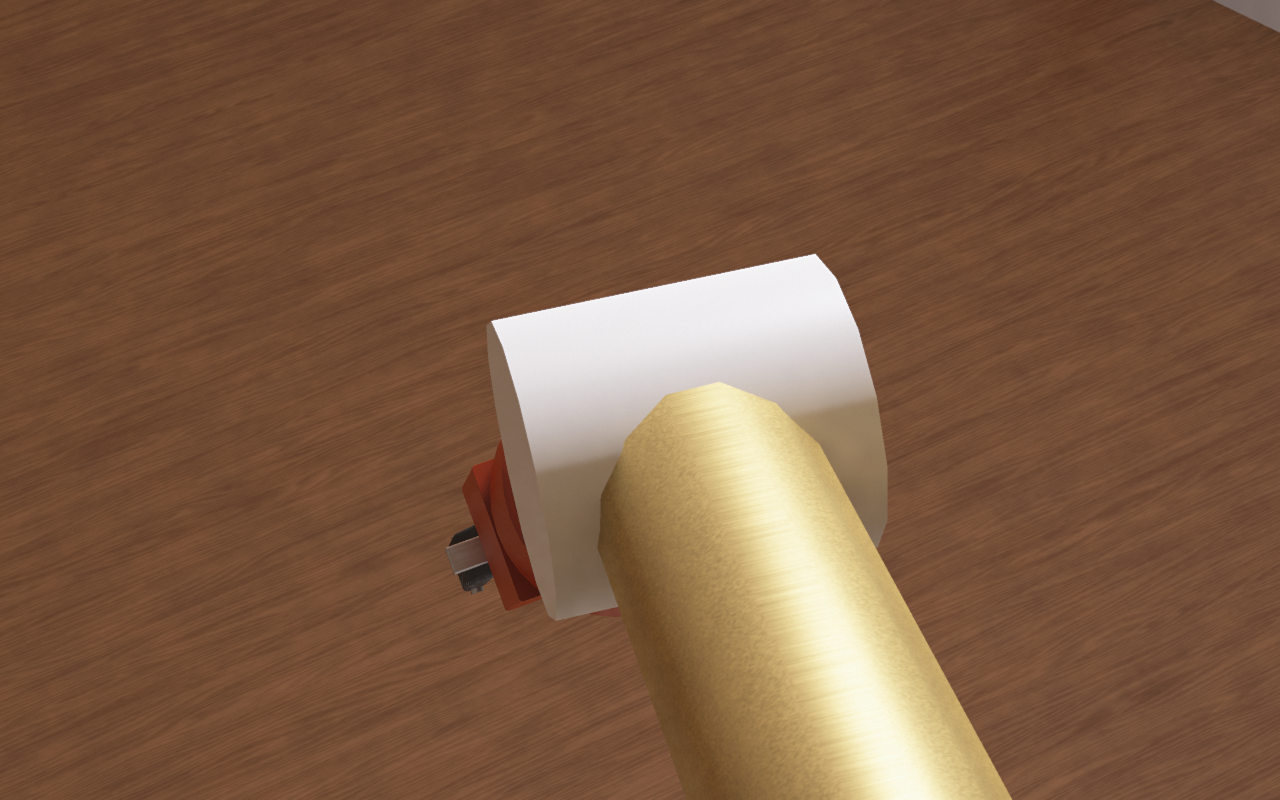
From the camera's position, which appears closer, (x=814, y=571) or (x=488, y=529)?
(x=814, y=571)

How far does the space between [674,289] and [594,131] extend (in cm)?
203.3

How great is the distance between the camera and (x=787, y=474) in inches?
17.11

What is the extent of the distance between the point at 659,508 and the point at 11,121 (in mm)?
2245

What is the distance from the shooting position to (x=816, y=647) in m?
0.385

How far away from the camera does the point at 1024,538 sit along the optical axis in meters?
2.115

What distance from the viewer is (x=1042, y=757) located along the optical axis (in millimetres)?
1959

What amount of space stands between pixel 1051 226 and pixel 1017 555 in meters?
0.452

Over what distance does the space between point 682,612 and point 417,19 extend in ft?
7.516

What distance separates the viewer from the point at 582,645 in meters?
2.045

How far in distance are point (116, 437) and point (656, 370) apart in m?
1.839

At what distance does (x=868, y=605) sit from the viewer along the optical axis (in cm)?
39.9

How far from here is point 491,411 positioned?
2230mm

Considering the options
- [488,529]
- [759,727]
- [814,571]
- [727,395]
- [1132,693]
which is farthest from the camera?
[1132,693]

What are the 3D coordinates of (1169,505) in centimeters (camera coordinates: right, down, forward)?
(52.4, 10.4, 213.7)

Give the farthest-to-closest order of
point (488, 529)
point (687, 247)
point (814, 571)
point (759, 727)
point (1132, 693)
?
point (687, 247), point (1132, 693), point (488, 529), point (814, 571), point (759, 727)

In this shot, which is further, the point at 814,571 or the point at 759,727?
the point at 814,571

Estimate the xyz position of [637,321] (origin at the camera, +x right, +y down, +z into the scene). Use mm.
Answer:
(-1, -17, 470)

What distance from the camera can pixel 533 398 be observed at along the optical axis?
1.500ft

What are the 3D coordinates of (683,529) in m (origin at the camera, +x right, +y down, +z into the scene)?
(0.009, 0.025, 0.425)

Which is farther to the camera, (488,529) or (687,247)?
(687,247)

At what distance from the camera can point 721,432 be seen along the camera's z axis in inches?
17.55

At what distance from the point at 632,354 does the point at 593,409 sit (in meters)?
0.016
